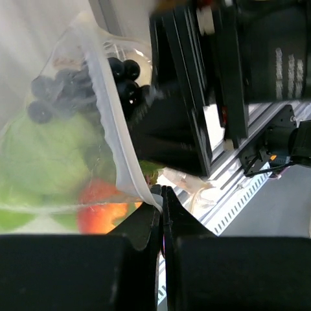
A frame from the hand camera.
the spot at pixel 21,31 depth: 30.4cm
the spot at pixel 28,30 depth: 30.7cm
the spot at pixel 64,276 depth: 3.0cm
the spot at pixel 127,19 depth: 36.5cm
the spot at pixel 287,77 depth: 13.3cm
the spot at pixel 245,227 depth: 56.7cm
the spot at pixel 176,62 observed depth: 11.7cm
dist the spot at pixel 287,77 to the spot at pixel 64,276: 14.4cm
